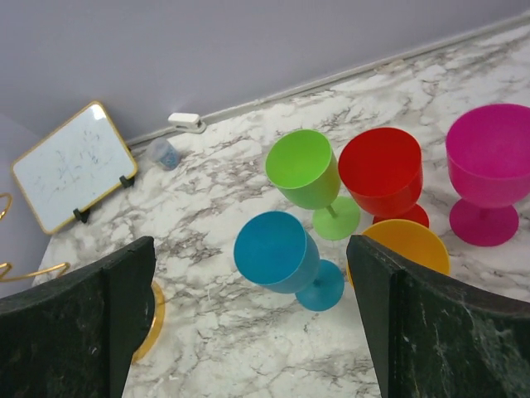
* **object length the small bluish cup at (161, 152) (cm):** 8.3
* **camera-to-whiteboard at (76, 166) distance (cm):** 78.9
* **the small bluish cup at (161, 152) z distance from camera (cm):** 72.0
